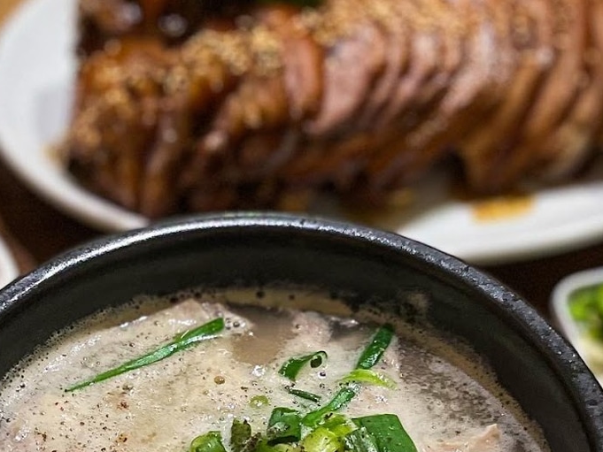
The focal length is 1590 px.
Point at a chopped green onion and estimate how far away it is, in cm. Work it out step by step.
Location: (159, 351)
Edges: (65, 392), (223, 324)
Size in the image = √((223 − 65)² + (392 − 324)²) = 172 px
Actual size ≈ 4.0 cm
Depth = focal length × actual size / size in the image = 1590 × 4.0 / 172 = 37.0 cm
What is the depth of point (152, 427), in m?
0.356
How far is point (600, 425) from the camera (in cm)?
31.7
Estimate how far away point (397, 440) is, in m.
0.347
